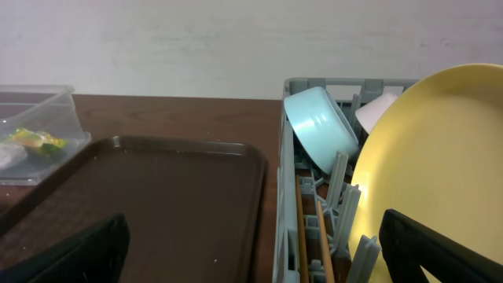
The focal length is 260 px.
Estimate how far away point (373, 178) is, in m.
0.26
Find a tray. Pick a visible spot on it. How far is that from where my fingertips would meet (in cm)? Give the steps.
Where the fingertips would meet: pixel (248, 234), depth ≈ 9.5 cm
Tray: pixel (157, 196), depth ≈ 33.9 cm
Ahead = object depth - fingertip depth = 33.9 - 9.5 = 24.4 cm
Right of the fingertips ≈ -12.2 cm
Down from the fingertips ≈ 4.0 cm
Straight-line distance = √(ahead² + right² + down²) = √(24.4² + (-12.2)² + 4.0²) = 27.6 cm
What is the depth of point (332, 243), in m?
0.26
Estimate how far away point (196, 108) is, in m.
0.57
